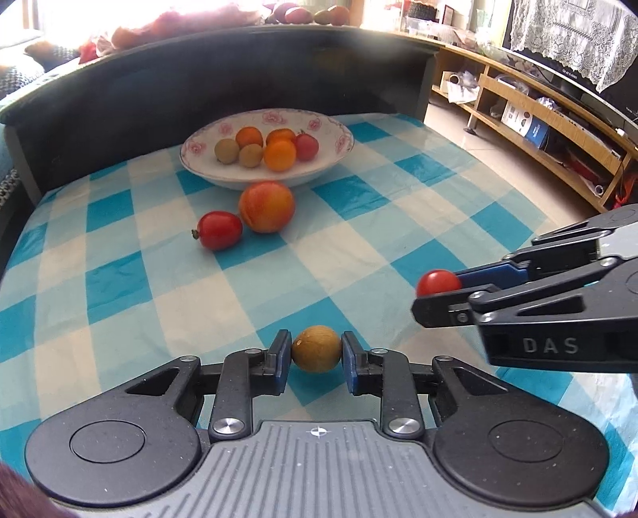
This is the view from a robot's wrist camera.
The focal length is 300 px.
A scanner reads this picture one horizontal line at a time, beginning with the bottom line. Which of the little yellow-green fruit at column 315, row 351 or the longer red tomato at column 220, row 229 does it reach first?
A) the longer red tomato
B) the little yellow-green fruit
B

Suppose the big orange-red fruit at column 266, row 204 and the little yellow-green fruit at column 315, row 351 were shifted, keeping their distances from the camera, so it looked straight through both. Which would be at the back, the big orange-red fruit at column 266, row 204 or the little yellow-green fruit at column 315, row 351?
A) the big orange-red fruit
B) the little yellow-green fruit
A

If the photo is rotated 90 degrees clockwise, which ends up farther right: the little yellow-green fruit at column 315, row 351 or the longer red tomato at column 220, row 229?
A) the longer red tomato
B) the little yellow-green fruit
A

